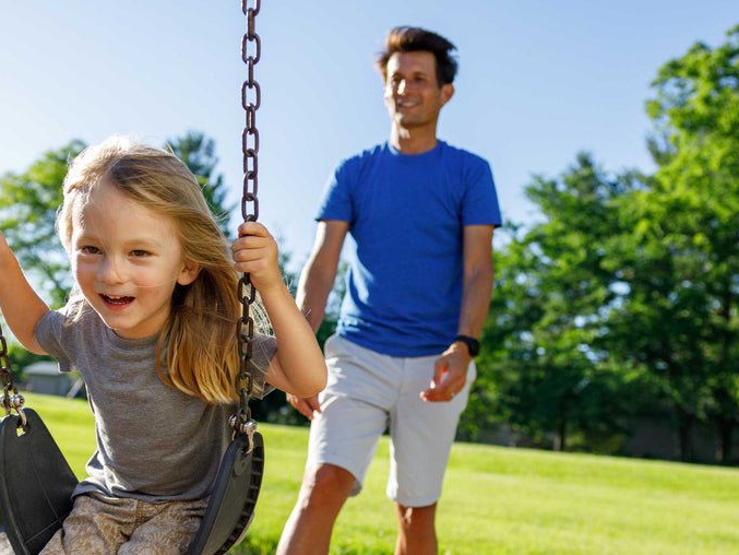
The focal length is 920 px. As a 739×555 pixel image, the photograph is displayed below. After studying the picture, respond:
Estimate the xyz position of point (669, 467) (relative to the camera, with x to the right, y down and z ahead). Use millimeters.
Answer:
(5586, 3527, 17208)

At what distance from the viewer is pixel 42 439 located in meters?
2.51

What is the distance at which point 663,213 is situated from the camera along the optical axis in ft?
90.9

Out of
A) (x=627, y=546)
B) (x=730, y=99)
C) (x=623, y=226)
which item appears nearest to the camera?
(x=627, y=546)

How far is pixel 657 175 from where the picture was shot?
28.2 metres

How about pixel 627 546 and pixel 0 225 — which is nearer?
pixel 627 546

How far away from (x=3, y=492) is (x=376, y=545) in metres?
3.86

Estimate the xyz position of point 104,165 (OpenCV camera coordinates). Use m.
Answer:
(-0.69, -0.29, 2.39)

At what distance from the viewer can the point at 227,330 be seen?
2.51m

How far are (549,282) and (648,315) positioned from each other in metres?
4.12

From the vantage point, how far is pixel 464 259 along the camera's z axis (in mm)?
3694

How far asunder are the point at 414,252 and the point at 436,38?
0.91 metres

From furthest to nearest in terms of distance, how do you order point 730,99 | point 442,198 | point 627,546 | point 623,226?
point 623,226
point 730,99
point 627,546
point 442,198

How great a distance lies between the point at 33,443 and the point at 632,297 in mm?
31665

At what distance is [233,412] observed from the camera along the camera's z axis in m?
2.61

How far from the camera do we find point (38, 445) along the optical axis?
8.20 feet

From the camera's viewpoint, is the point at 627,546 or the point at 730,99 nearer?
the point at 627,546

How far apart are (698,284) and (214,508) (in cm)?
3154

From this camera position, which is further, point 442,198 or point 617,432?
point 617,432

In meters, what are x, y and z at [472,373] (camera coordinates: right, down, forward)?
(0.41, 0.39, 3.73)

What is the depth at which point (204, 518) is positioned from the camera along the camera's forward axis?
213 centimetres

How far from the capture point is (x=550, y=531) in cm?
785

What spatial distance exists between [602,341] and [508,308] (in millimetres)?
4698
